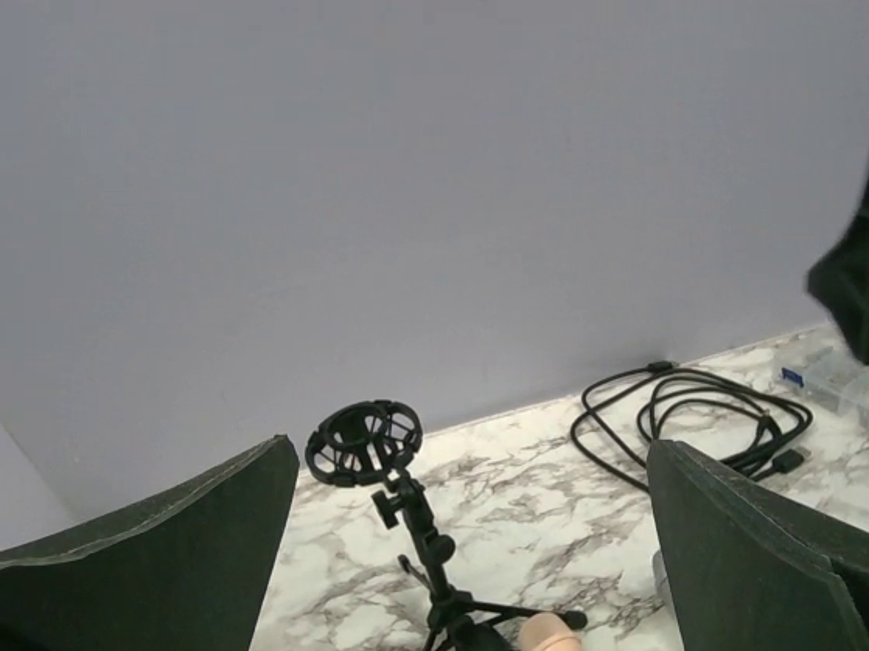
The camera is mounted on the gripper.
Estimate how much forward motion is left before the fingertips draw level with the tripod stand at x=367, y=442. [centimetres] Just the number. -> 18.9
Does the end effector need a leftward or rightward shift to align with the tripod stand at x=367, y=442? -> left
